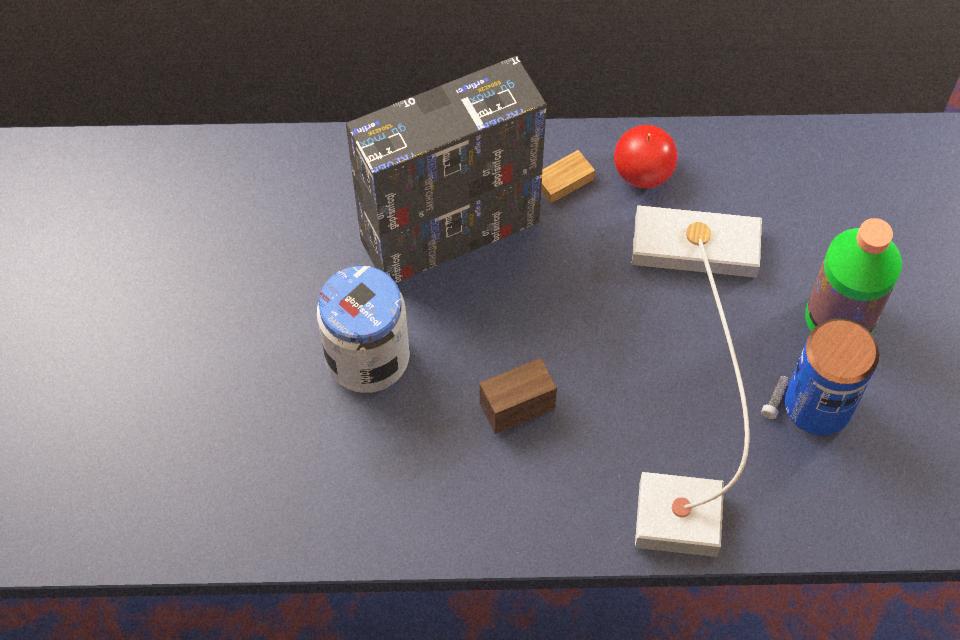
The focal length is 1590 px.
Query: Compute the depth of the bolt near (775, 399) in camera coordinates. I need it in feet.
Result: approx. 5.0 feet
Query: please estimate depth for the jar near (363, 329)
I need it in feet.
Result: approx. 4.8 feet
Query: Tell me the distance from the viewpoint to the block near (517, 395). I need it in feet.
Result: approx. 4.9 feet
